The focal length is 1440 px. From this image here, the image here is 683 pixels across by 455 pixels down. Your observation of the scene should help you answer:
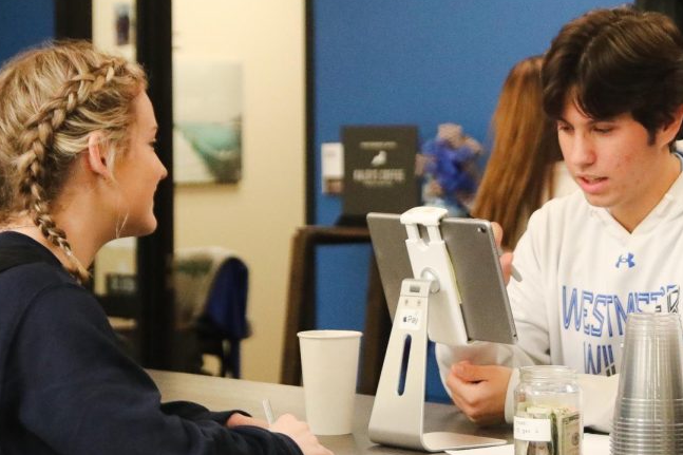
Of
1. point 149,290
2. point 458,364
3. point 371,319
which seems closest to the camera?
point 458,364

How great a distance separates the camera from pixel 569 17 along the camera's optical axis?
4.25 m

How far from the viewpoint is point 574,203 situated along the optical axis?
8.28 feet

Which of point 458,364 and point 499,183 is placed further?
point 499,183

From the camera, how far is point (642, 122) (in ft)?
7.46

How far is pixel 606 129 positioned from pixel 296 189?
16.3ft

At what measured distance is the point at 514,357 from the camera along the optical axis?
2384 millimetres

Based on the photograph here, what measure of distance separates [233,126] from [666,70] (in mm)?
5100

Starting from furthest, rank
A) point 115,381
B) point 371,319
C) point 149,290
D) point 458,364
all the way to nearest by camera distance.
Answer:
point 149,290, point 371,319, point 458,364, point 115,381

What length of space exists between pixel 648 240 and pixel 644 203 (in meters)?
0.07

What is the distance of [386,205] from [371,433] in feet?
8.25

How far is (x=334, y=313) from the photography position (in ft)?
16.5

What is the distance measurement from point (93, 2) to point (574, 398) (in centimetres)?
450

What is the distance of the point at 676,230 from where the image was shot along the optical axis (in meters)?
2.30

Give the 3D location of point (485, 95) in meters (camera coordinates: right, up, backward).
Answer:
(0.45, 0.42, -4.51)

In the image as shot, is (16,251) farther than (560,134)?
No

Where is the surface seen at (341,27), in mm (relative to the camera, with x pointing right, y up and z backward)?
(-1, 688, -4938)

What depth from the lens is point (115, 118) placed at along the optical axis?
1.88 metres

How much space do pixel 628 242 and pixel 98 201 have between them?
3.01 ft

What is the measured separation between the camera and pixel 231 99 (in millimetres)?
7292

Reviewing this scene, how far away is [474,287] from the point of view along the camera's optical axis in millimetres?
2026

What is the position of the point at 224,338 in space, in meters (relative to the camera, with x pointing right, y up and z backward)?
(-0.47, -0.44, -5.83)

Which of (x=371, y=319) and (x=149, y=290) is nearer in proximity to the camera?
(x=371, y=319)
